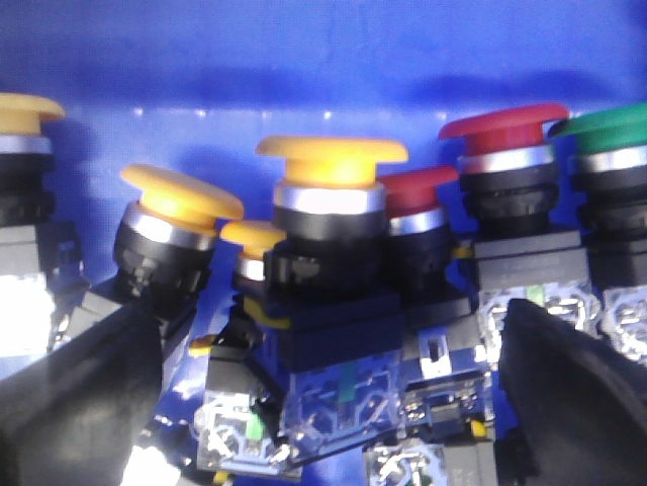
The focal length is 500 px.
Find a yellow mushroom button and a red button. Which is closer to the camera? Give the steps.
Yellow mushroom button: pixel (317, 161), depth ≈ 11.6 cm
Red button: pixel (501, 131), depth ≈ 14.7 cm
Depths: 11.6 < 14.7
Closer to the camera: yellow mushroom button
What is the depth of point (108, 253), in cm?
17.4
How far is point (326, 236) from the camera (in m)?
0.12
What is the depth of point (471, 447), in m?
0.15
